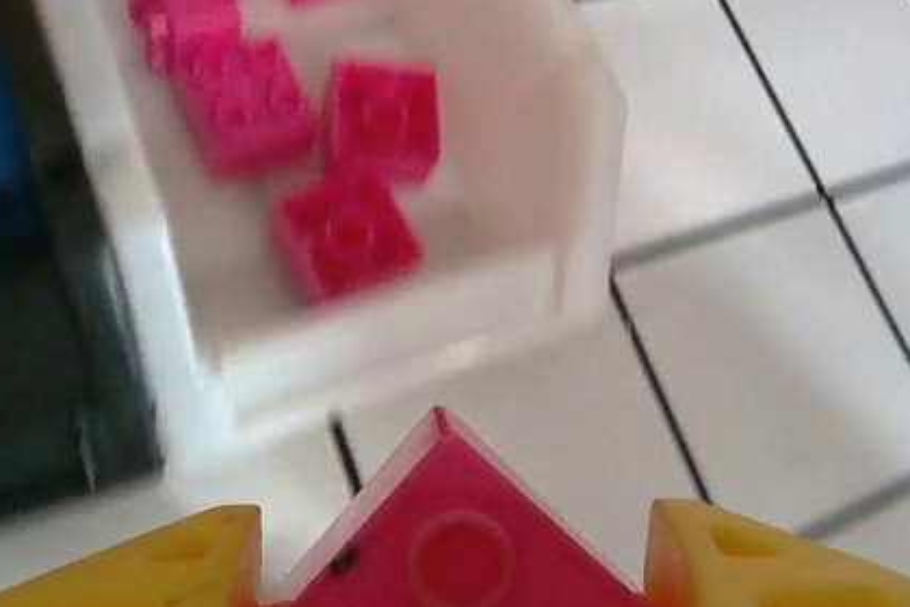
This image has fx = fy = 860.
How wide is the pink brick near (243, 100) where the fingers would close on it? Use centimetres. 3.3 centimetres.
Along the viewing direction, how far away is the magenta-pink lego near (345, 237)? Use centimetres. 23.3 centimetres.
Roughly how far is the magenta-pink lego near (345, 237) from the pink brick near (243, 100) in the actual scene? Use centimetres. 4.8 centimetres.
